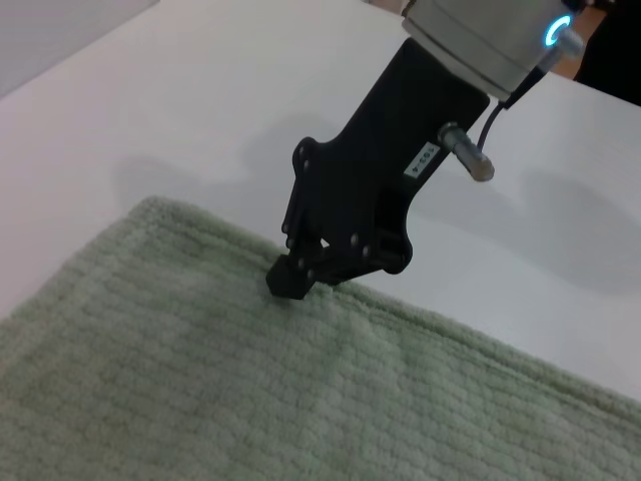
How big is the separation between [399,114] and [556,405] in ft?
0.596

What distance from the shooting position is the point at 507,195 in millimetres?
448

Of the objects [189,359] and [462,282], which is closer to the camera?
[189,359]

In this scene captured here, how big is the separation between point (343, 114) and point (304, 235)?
0.206 m

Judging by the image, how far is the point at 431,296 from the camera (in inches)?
14.14

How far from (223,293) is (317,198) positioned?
8.2 centimetres

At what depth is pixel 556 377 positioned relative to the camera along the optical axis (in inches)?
12.91

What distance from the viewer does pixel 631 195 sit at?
48.4 cm

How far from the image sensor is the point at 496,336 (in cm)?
34.7

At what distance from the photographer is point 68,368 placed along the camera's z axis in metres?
0.275

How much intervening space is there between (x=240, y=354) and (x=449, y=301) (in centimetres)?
13.1

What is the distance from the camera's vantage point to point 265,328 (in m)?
0.314

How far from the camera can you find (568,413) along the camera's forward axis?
317 mm

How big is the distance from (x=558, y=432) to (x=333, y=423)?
0.116m

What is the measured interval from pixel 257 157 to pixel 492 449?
0.235 m

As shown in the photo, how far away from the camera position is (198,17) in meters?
0.538

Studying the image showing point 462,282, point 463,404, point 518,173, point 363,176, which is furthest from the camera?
point 518,173

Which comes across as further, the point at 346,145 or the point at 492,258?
the point at 492,258

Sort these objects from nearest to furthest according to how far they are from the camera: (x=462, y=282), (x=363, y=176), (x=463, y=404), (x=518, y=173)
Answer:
(x=363, y=176) → (x=463, y=404) → (x=462, y=282) → (x=518, y=173)

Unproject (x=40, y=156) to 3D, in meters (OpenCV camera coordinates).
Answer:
(-0.165, -0.052, 0.372)

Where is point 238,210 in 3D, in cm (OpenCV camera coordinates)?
(-4.6, -2.0, 37.6)

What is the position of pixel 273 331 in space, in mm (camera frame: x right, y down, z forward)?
(-21, 45, 314)
